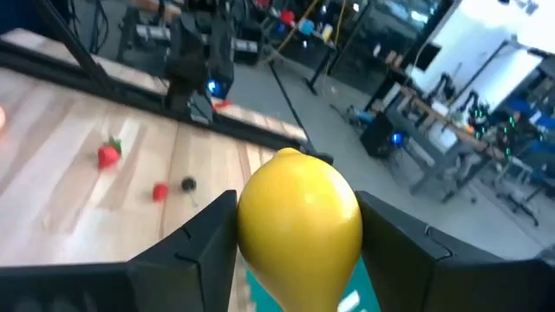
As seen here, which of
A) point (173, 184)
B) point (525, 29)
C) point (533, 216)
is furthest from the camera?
point (533, 216)

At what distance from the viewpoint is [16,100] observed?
459 mm

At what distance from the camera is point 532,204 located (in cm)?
414.8

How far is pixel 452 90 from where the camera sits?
3571 millimetres

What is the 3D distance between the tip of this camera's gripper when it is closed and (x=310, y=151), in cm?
66.8

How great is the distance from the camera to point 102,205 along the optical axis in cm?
38.4

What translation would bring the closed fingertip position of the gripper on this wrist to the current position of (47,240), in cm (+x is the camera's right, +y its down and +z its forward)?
(-27.0, 8.0, 20.9)

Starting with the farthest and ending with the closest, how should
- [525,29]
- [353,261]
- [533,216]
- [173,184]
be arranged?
1. [533,216]
2. [525,29]
3. [173,184]
4. [353,261]

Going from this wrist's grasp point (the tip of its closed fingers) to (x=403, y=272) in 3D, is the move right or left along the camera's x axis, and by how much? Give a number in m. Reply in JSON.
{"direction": "right", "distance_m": 0.024}

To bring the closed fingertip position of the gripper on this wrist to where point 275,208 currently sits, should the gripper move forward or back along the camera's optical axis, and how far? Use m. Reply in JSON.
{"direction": "back", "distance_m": 0.023}

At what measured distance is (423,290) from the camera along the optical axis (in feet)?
0.223

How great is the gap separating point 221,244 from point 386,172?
11.695 ft

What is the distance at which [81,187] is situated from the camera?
39.0 centimetres

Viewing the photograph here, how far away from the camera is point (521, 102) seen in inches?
138.19

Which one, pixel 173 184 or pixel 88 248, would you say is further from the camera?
pixel 173 184

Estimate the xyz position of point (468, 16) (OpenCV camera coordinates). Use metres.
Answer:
(2.541, -1.808, 3.687)

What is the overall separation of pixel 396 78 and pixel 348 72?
1.336 meters

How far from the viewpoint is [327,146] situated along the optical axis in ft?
10.383

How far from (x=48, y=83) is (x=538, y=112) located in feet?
15.619

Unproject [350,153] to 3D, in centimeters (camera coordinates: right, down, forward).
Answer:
(87.9, -0.4, 332.5)

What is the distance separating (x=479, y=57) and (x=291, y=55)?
8.957ft

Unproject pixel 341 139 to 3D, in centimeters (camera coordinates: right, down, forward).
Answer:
(81.6, -18.9, 354.2)

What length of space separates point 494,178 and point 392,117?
2.365 m

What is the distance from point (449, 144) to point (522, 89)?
1.279 metres

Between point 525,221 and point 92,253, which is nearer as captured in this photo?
point 92,253

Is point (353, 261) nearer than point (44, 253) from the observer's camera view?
Yes

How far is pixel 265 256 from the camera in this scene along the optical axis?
3.38 inches
